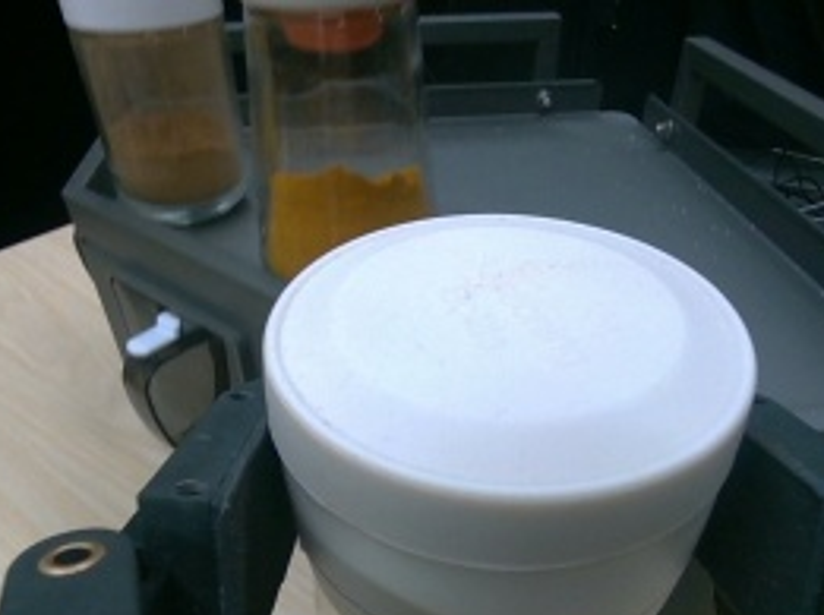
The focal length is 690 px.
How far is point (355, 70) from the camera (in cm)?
19.8
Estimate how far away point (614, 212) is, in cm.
32.2
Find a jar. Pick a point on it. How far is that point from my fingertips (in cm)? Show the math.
Where the fingertips would meet: pixel (479, 418), depth ≈ 11.2 cm
Jar: pixel (149, 42), depth ≈ 25.0 cm
Ahead = object depth - fingertip depth = 25.0 - 11.2 = 13.8 cm
Right of the fingertips ≈ -11.0 cm
Down from the fingertips ≈ -13.0 cm
Total distance = √(ahead² + right² + down²) = √(13.8² + (-11.0)² + (-13.0)²) = 21.9 cm
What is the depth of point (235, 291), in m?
0.236
